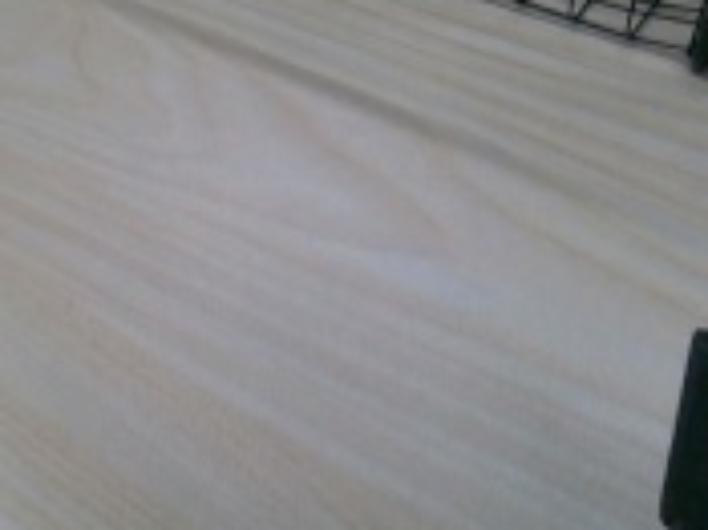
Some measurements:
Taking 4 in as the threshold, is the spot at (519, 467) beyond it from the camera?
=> Yes.
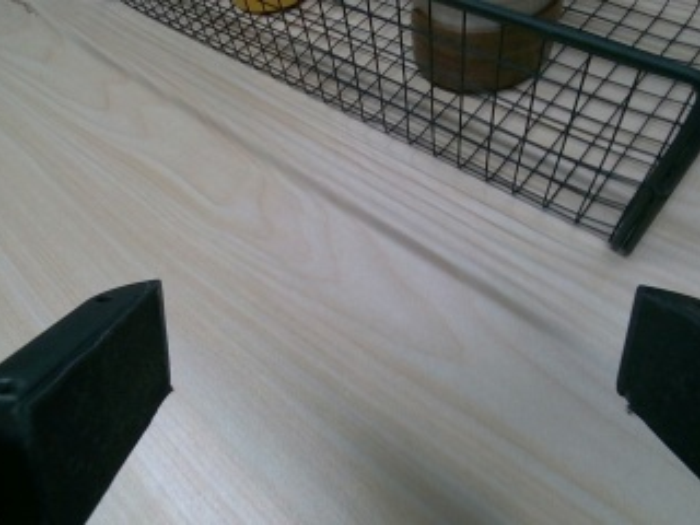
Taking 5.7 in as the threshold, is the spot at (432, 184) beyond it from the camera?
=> Yes.
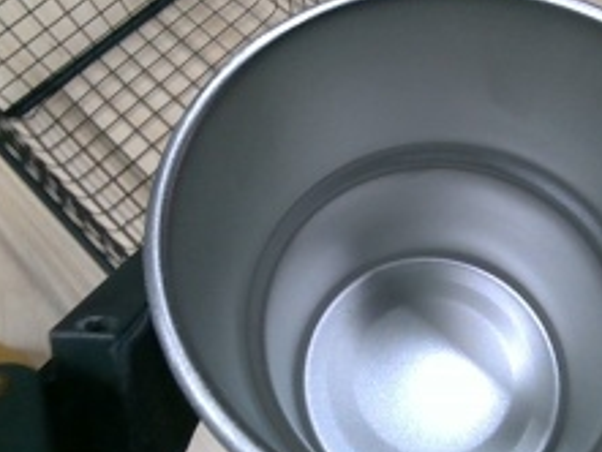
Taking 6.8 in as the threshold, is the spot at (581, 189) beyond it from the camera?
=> No.
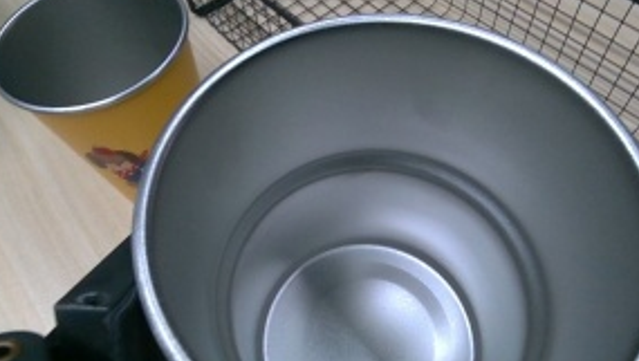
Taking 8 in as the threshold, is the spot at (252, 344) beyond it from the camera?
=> No.
